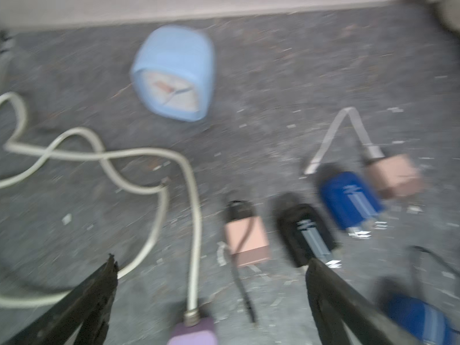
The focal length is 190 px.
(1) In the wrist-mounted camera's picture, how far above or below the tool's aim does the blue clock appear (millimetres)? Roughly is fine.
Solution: 78 mm up
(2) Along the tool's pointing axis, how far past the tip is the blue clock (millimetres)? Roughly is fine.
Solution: 168 mm
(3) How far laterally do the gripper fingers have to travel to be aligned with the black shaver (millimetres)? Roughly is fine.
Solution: 102 mm right
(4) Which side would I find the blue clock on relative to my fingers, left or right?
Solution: left
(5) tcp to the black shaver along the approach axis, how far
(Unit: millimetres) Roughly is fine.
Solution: 93 mm
